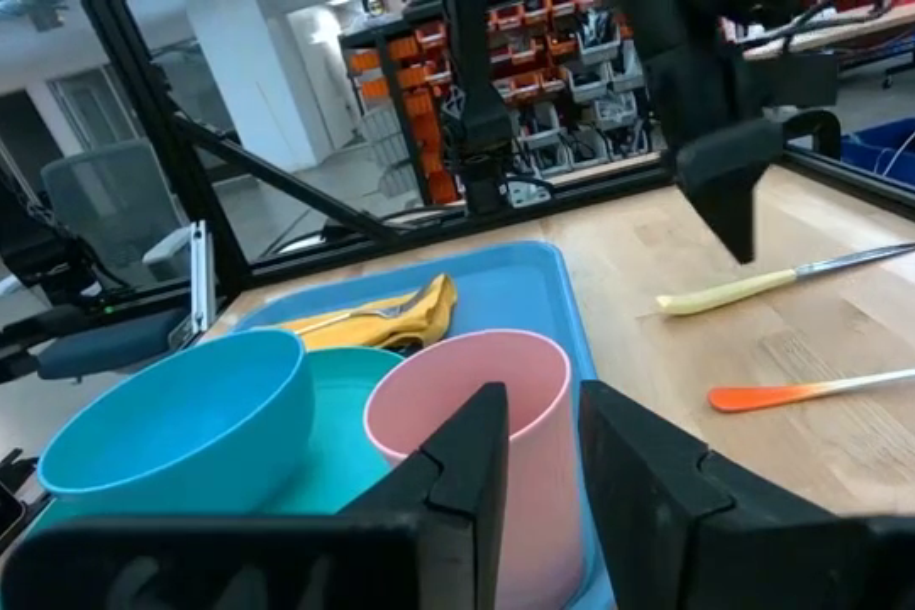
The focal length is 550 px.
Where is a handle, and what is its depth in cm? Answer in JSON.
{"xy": [690, 304], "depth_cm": 40.8}
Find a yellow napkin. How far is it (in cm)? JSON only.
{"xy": [419, 327], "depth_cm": 44.4}
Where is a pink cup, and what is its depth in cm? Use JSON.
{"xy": [512, 356], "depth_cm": 23.6}
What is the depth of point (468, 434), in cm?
7.9
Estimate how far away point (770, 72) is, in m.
0.343
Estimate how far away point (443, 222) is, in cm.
72.6
